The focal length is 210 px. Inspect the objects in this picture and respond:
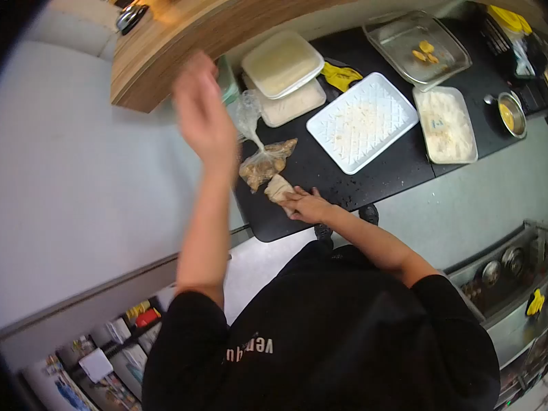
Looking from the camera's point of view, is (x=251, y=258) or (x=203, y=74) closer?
(x=203, y=74)

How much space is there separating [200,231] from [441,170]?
0.660 meters

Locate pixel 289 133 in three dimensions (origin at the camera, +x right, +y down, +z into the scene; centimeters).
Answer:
(4.4, -21.5, 60.5)

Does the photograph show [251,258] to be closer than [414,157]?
No

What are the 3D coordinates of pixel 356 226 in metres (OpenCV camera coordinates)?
(0.167, 0.043, 0.406)

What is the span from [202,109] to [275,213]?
458mm

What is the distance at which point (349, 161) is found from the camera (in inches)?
22.53

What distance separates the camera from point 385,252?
0.334 m

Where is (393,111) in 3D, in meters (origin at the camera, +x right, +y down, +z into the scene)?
(0.356, -0.293, 0.522)

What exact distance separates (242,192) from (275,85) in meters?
0.350

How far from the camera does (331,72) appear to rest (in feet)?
1.778

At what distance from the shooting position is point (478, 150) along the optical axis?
399mm

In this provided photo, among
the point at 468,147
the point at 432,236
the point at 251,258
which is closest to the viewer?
the point at 468,147

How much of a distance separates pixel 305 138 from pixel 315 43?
0.392 meters

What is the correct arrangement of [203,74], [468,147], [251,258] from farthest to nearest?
[251,258] → [468,147] → [203,74]

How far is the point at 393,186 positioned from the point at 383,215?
82.5cm

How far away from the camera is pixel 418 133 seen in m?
0.501

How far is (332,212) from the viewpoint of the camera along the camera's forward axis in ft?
1.488

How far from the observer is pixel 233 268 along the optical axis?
1.533m

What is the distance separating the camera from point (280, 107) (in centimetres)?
60.1

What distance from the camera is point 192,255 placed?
292 mm

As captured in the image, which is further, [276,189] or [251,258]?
[251,258]

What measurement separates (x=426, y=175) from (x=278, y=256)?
3.752ft
